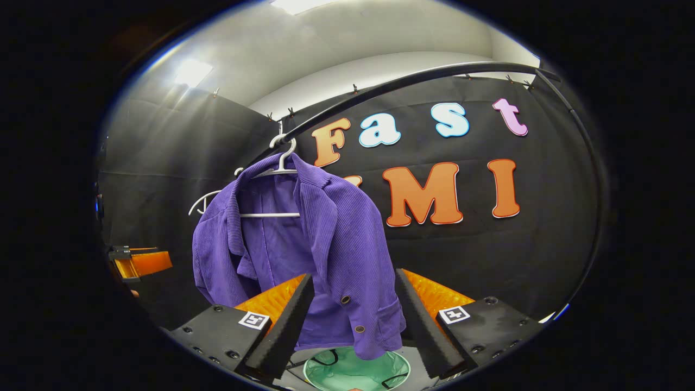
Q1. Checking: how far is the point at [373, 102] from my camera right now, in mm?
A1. Around 999 millimetres

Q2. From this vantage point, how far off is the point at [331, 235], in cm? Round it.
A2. Around 29 centimetres

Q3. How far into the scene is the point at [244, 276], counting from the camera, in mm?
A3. Around 335 millimetres

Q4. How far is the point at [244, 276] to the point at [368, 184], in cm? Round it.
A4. Around 76 centimetres

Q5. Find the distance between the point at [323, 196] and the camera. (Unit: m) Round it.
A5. Around 0.32 metres

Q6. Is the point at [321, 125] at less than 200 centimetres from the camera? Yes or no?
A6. Yes

